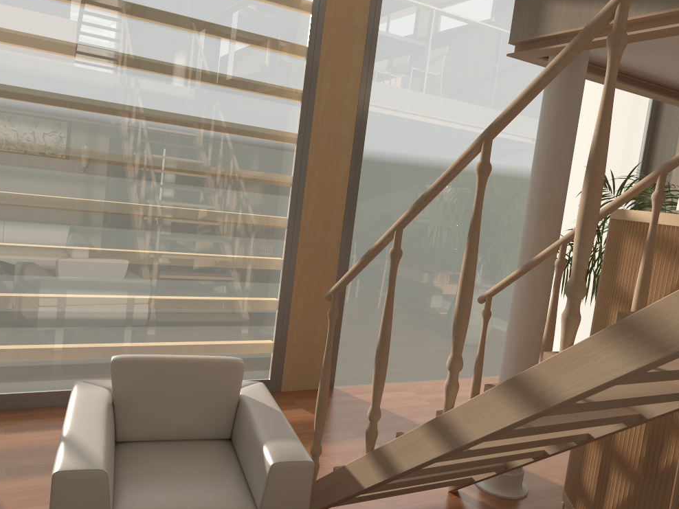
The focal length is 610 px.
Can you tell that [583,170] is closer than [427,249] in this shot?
No

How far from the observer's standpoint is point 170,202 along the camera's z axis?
3.99m

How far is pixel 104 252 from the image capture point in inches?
151

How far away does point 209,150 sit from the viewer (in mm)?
4066

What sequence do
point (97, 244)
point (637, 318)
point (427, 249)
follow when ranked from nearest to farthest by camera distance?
point (637, 318) → point (97, 244) → point (427, 249)

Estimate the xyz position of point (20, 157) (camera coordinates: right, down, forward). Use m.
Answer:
(-1.85, -0.56, 3.53)

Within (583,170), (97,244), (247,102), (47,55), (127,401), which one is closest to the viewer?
(127,401)

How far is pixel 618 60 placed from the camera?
1.54m

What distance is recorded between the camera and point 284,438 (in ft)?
7.85

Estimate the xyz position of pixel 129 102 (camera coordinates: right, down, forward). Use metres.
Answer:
(-1.30, -0.94, 3.78)

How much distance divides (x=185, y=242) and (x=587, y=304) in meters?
4.19

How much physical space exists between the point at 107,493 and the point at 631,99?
19.5 ft

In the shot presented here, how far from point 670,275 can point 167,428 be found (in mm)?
2231

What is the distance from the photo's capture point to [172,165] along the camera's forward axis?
3962 mm

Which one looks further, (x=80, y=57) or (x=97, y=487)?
(x=80, y=57)

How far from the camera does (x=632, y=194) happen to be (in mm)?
2497

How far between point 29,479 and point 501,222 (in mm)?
4109

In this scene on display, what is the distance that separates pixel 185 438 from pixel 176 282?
1.60m

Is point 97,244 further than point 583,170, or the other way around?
point 583,170

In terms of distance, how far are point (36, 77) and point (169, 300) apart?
157 cm

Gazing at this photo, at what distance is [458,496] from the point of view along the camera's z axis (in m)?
3.31

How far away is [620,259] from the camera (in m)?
2.85

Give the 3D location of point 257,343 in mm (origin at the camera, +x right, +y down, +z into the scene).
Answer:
(-600, 653, 4460)
